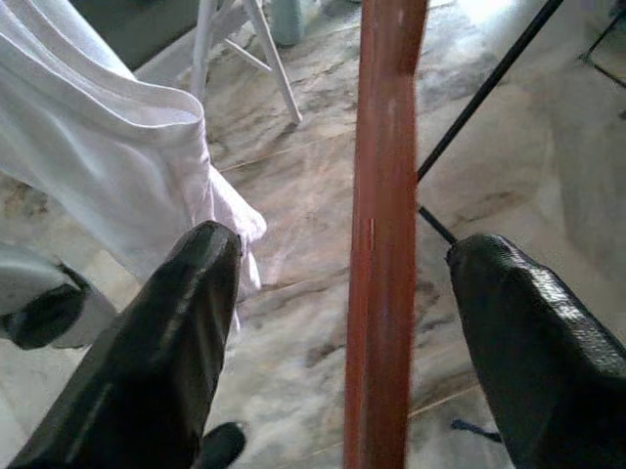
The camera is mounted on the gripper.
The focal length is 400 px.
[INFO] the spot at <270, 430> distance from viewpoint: 28.2 in
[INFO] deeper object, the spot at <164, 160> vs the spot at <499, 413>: The spot at <164, 160>
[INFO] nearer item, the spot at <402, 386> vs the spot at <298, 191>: The spot at <402, 386>
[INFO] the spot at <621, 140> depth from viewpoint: 36.8 in
